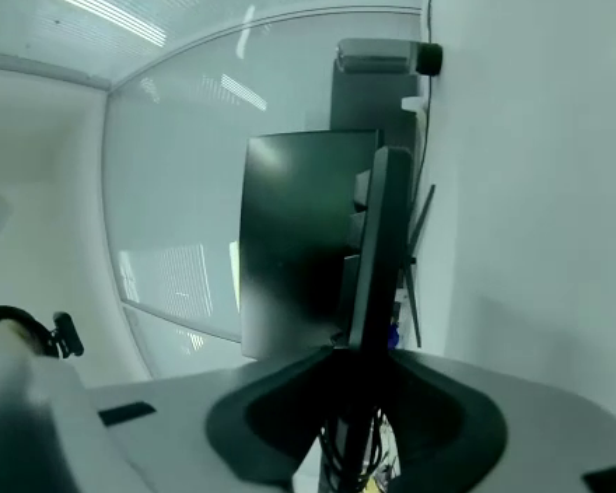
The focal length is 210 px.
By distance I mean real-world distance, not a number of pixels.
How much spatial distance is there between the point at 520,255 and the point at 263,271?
516mm

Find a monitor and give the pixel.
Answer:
(375,257)

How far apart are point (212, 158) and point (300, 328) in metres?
0.65

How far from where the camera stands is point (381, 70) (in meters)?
0.32

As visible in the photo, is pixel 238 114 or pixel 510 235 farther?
pixel 238 114

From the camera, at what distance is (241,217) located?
0.56m

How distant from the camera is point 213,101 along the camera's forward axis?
2.227ft

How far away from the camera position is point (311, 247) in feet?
1.64

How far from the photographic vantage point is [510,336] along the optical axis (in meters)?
0.11

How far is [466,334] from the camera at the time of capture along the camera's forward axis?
0.19m

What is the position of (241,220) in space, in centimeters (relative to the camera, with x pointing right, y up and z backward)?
(-17.6, 6.7, -56.4)

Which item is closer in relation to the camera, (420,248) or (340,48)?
(340,48)

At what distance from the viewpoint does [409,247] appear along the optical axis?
1.516ft

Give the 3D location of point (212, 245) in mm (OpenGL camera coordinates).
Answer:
(-373, 2, -821)

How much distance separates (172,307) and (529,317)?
127.0cm

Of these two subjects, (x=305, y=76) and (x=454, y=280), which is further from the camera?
(x=305, y=76)

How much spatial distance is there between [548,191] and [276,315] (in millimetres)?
560

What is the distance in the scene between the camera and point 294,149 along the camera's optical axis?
50.3cm
